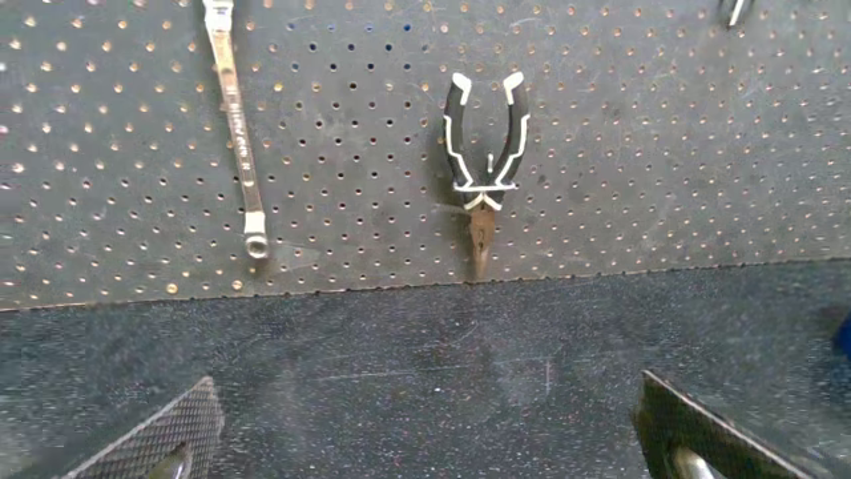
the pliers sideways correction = right: 34 mm
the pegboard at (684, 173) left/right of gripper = right
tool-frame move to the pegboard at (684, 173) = right: 214 mm; down: 40 mm; forward: 304 mm
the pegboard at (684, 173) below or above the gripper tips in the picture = above
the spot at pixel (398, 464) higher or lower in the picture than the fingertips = lower
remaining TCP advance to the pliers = 237 mm
